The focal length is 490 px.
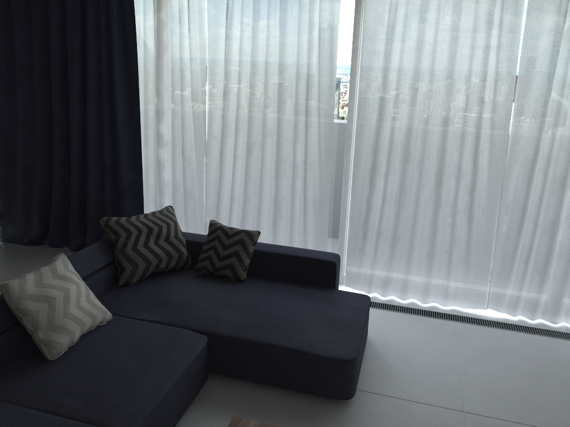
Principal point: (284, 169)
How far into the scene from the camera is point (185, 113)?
4246 millimetres

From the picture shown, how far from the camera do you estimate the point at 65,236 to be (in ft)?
15.8

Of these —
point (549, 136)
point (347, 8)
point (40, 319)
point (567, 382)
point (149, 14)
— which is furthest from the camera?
point (149, 14)

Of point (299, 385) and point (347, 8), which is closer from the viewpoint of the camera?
point (299, 385)

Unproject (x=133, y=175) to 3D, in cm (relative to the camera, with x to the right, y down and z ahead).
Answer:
(-138, 5, 446)

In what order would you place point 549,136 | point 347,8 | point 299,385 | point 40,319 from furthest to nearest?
point 347,8 → point 549,136 → point 299,385 → point 40,319

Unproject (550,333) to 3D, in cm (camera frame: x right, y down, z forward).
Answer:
(196, 121, 362)

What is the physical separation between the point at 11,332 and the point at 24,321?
0.14 metres

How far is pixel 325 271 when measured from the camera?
349 cm

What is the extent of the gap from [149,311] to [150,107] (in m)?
1.97

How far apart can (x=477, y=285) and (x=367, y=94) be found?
172 centimetres

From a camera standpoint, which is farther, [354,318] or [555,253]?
[555,253]

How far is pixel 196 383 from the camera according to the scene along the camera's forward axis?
2682 mm

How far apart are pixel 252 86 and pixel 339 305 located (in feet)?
6.12

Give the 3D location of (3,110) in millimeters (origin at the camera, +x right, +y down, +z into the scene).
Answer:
(-2663, -562, 4653)

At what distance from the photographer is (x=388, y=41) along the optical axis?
142 inches

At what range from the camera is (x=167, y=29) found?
421 cm

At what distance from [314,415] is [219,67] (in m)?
2.73

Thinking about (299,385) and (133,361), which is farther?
(299,385)

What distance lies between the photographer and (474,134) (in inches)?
142

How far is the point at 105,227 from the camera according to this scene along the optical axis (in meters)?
3.40

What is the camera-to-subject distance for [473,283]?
383 cm

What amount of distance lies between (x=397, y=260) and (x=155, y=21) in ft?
9.26
